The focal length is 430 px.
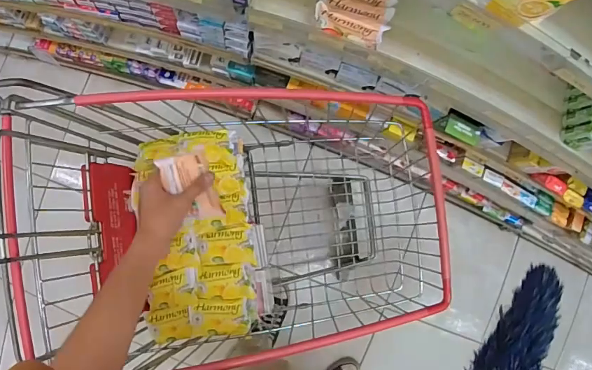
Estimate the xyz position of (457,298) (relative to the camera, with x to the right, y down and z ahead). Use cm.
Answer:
(53.3, 35.0, 129.8)

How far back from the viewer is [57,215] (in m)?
1.13

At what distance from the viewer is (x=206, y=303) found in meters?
0.65

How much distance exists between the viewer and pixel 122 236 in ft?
2.06

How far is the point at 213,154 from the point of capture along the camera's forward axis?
661 mm

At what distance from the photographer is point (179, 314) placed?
0.65m

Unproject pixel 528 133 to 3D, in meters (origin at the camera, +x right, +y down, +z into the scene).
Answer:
(0.354, -0.087, 0.585)

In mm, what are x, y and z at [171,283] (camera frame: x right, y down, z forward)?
(-199, 157, 655)

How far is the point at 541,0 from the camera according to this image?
34.0 cm

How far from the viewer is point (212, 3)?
0.58m

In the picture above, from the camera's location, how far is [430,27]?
0.62 metres

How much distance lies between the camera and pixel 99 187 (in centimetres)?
59.8
